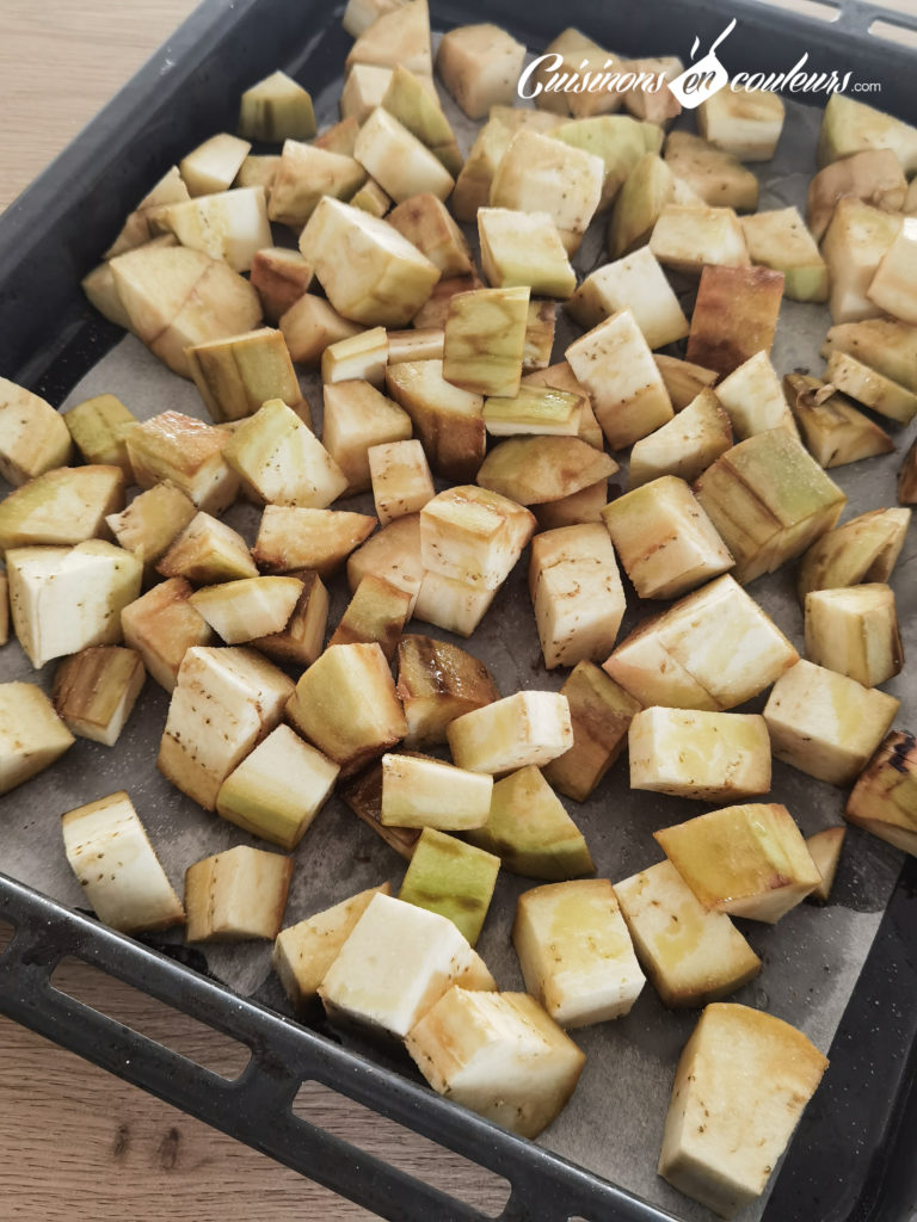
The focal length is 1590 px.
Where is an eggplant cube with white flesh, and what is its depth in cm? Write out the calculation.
Location: (498, 1057)
Edges: (419, 1019), (572, 1092)
Apparent size = sqrt((572 - 419)**2 + (1092 - 1019)**2) = 170 px
True size ~ 3.2 cm
Distance from the camera = focal length * true size / apparent size = 1590 * 3.2 / 170 = 29.9 cm
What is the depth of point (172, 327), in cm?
40.5
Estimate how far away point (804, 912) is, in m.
0.342
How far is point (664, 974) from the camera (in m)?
0.324
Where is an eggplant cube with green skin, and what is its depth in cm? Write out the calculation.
Location: (736, 1104)
Edges: (702, 1198), (770, 1018)
Apparent size = sqrt((770 - 702)**2 + (1198 - 1018)**2) = 192 px
True size ~ 3.7 cm
Distance from the camera = focal length * true size / apparent size = 1590 * 3.7 / 192 = 30.6 cm
